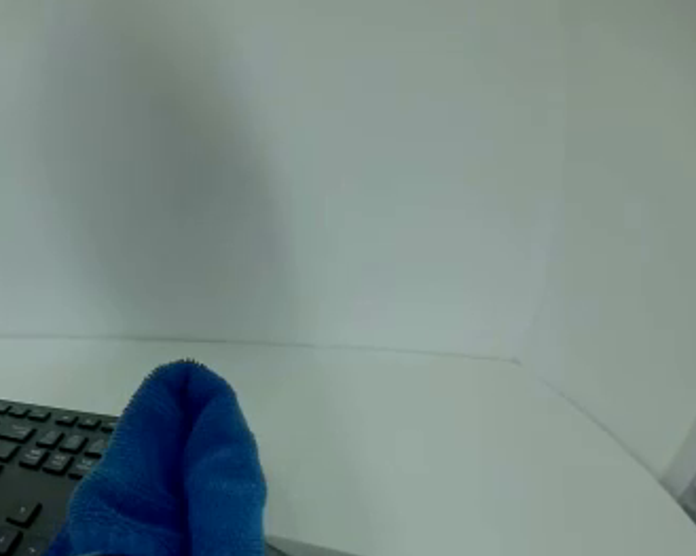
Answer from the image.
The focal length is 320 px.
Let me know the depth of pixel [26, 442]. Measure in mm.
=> 112
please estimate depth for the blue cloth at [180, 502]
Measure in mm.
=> 65
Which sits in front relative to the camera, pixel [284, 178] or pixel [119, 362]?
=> pixel [119, 362]
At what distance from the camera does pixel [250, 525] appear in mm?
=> 66
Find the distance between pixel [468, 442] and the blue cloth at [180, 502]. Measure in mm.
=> 277
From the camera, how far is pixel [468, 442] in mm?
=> 277
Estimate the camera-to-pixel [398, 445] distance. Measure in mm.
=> 252
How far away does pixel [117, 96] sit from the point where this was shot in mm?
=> 301
